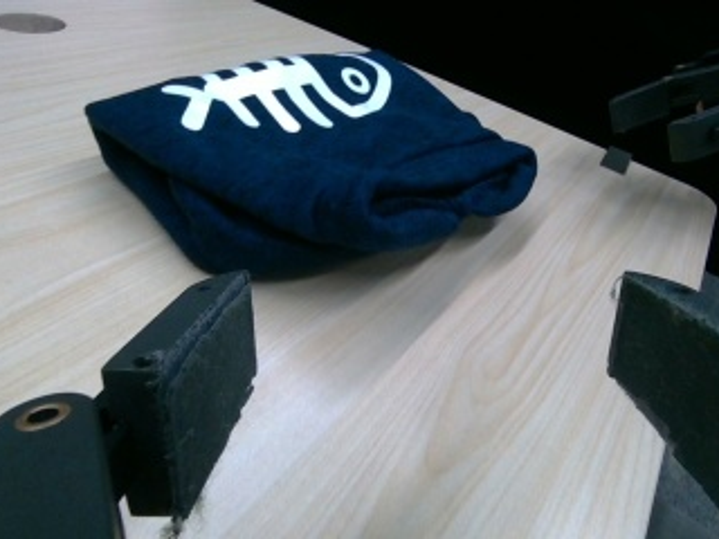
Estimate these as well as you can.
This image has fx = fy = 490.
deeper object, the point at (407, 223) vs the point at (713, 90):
the point at (713, 90)
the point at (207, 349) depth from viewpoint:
77 millimeters
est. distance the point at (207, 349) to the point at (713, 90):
373 millimeters
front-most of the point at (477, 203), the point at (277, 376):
the point at (277, 376)
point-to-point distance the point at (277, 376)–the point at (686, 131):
246 millimeters
